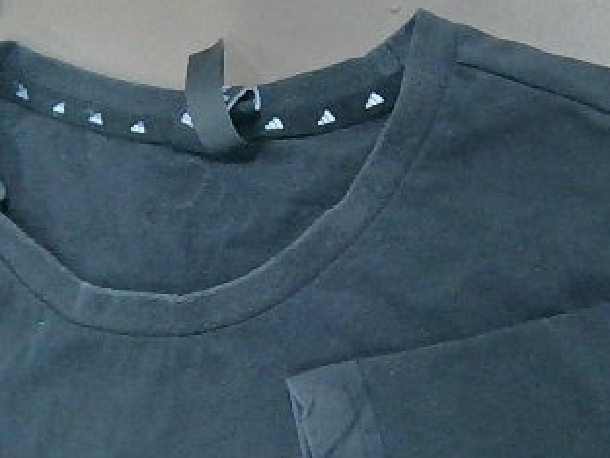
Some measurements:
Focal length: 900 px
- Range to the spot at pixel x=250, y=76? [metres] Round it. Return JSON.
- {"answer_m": 0.36}
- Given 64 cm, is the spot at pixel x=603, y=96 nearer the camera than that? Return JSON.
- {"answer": true}
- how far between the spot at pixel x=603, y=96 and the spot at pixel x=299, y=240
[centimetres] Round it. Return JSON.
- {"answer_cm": 11}
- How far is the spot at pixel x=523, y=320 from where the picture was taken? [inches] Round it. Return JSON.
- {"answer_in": 12}
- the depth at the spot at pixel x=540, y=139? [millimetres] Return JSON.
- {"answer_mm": 309}
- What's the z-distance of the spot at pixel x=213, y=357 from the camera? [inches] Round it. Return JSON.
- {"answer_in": 13}
